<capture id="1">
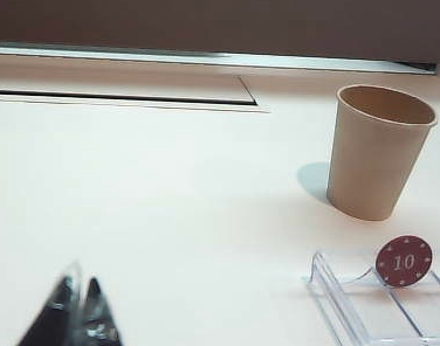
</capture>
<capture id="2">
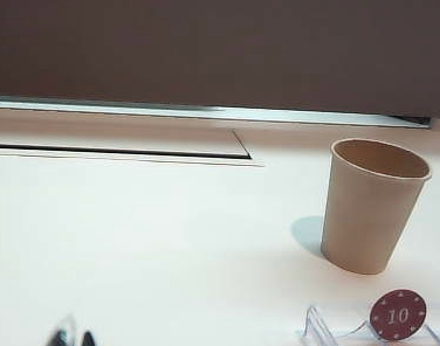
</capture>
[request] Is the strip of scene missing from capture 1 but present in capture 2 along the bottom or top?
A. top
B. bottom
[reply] A
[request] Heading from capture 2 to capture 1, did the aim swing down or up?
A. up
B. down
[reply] B
